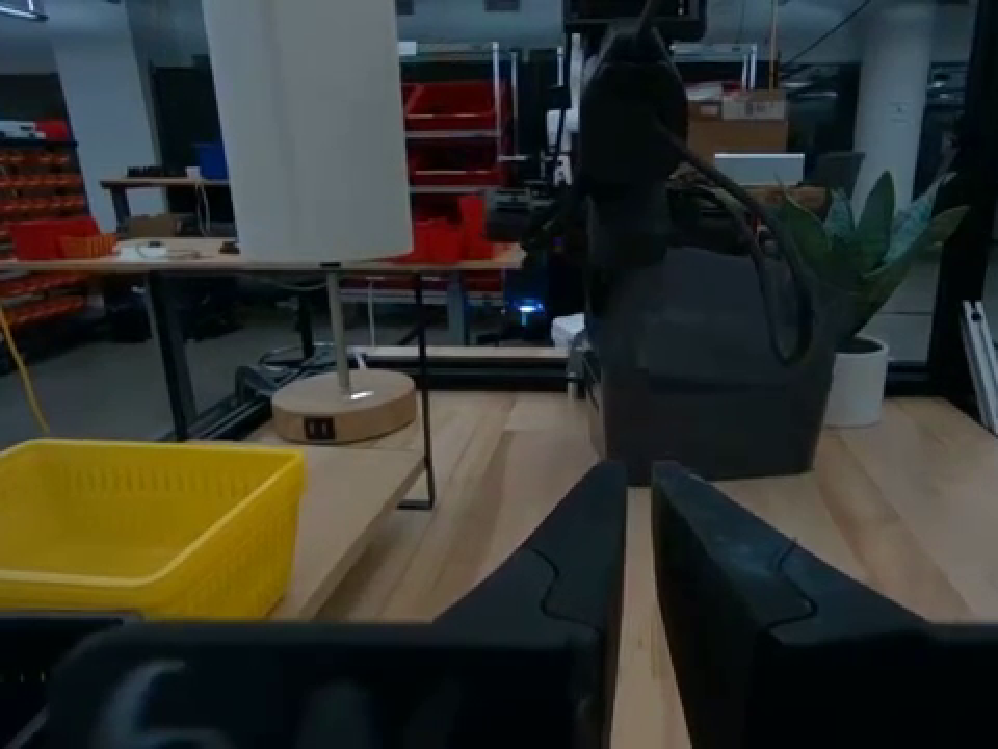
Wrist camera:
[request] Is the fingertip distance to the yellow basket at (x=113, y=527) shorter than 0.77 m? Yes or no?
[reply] Yes.
